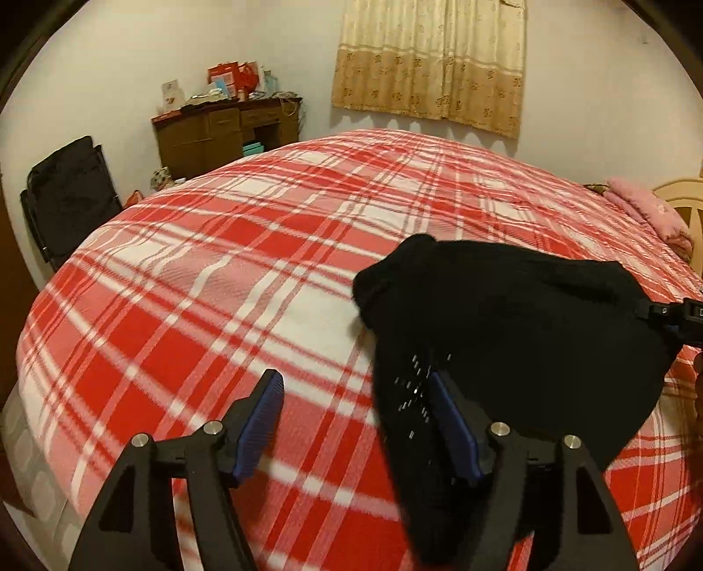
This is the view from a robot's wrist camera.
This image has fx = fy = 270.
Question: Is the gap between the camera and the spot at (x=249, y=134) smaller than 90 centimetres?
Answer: No

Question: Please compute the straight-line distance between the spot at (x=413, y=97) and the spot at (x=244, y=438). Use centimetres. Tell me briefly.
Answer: The straight-line distance between the spot at (x=413, y=97) and the spot at (x=244, y=438) is 218.4 centimetres.

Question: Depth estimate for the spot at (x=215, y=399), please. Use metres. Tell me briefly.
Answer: The spot at (x=215, y=399) sits 0.105 metres from the camera.

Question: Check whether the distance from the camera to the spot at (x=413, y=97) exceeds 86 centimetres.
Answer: Yes

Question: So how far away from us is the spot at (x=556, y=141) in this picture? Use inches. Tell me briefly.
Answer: The z-distance from the camera to the spot at (x=556, y=141) is 52.5 inches.

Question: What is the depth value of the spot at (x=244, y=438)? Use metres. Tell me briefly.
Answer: The estimated depth of the spot at (x=244, y=438) from the camera is 0.071 metres.

